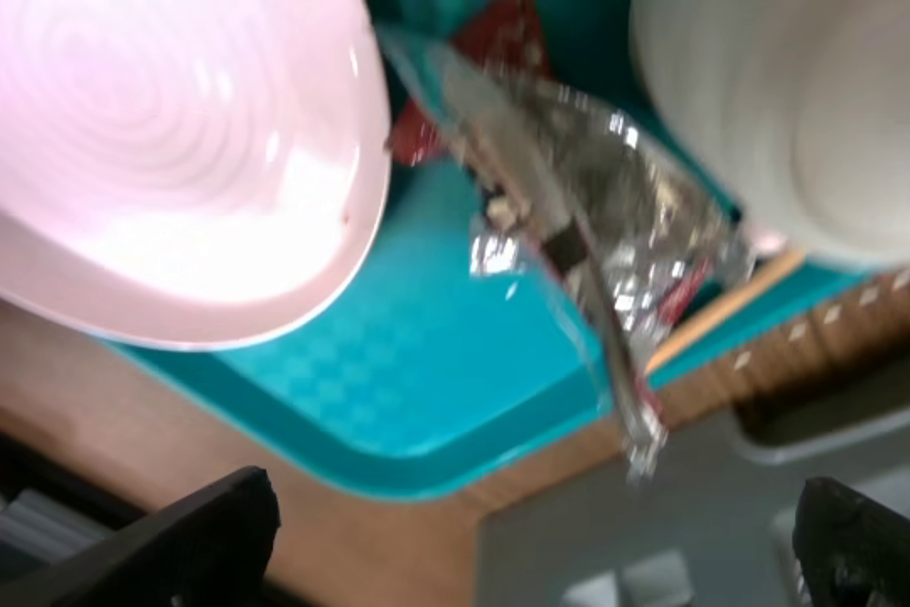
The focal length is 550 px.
Question: Determine whether the white bowl located at [856, 118] or the wooden stick located at [725, 311] is closer to the gripper's fingertip.
Answer: white bowl

Question: L/R offset to the pink plate located at [165, 135] from the tips? Report lengths in inches.
Answer: left by 4.6

Question: How far away from the viewer does the pink plate located at [165, 135] sit? Report lengths in inches. Number only.
Answer: 6.8

Question: Compute the distance along the gripper's forward axis from the finger tips to the teal tray located at [385, 388]. Report lengths in inches. Number only.
Answer: 5.0

Question: wrist cam: the pink plate located at [165, 135] above or below the jaws' center line, how far
Report lengths in inches.
Answer: up by 1.8

Question: The teal tray located at [385, 388], left of the hand or right of it?
Answer: left

